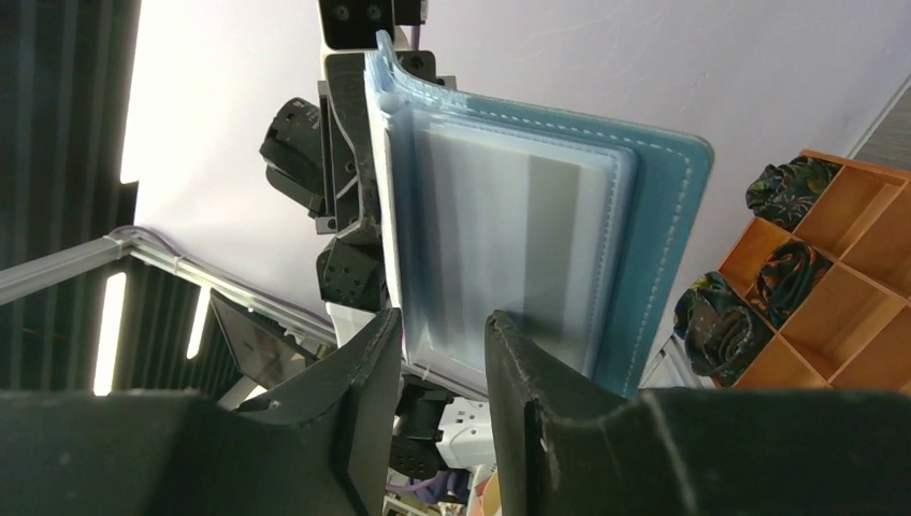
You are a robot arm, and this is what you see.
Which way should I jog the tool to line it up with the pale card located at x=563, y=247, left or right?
right
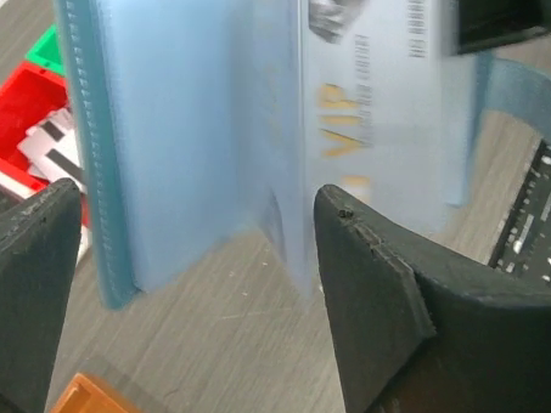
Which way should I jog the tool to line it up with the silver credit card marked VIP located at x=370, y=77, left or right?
right
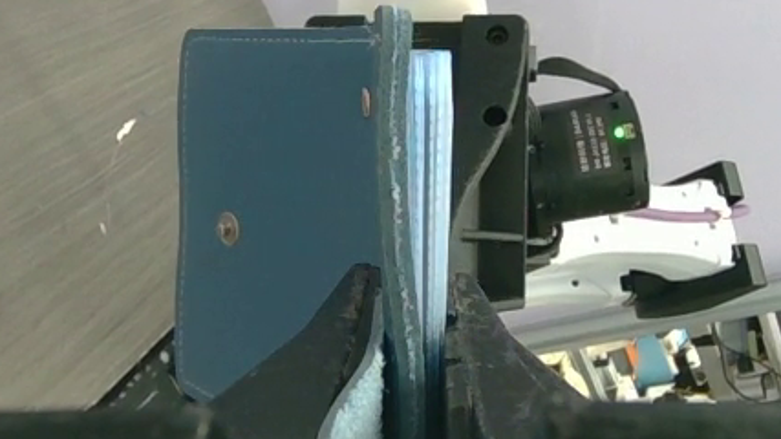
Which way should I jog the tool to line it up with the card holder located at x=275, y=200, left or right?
left
